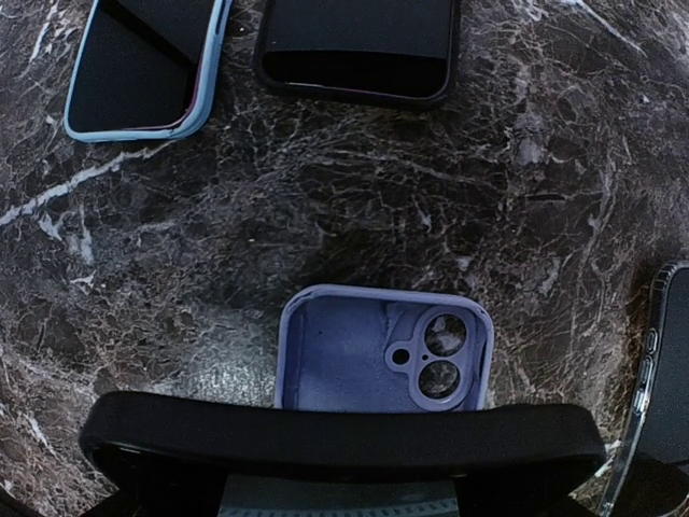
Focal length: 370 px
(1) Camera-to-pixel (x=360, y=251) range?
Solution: Around 13.3 cm.
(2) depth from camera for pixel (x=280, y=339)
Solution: 13.1 cm, roughly.
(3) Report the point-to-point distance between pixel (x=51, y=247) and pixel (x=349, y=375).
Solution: roughly 15.3 cm
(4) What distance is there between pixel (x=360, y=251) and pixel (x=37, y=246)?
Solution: Roughly 16.1 cm.
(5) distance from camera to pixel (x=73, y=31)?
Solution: 13.8 cm from the camera.
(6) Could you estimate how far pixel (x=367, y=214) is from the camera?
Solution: 13.2 cm, roughly.
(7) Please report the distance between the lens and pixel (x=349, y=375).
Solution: I'd estimate 13.4 cm.
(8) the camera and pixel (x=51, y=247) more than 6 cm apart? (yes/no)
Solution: yes
